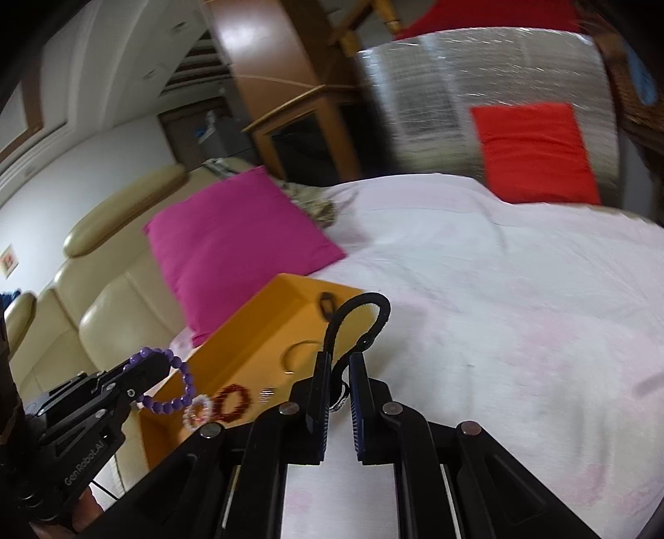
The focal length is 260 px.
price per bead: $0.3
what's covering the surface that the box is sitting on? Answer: a white sheet or cloth
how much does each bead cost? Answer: $0.3
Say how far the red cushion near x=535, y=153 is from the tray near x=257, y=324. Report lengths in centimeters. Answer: Around 89.0 cm, point to point.
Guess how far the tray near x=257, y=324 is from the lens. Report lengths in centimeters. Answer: About 43.2 cm from the camera.
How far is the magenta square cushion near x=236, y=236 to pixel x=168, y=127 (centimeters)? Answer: Approximately 459.9 cm.
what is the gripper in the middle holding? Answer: it's holding a black looped band that looks like a cord or hair tie.
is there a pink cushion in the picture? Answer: yes, there is
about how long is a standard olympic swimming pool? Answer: 50 metres
